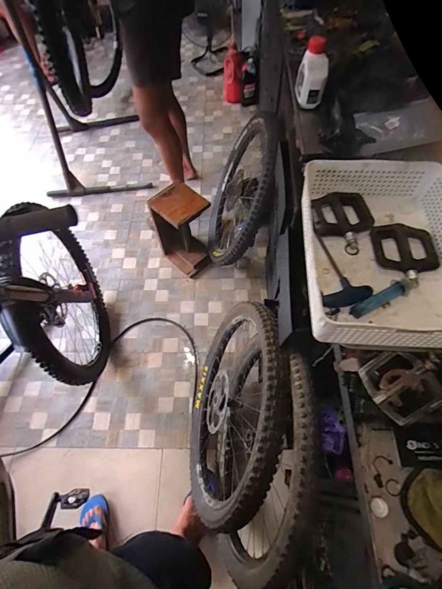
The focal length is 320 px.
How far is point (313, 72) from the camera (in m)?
0.833
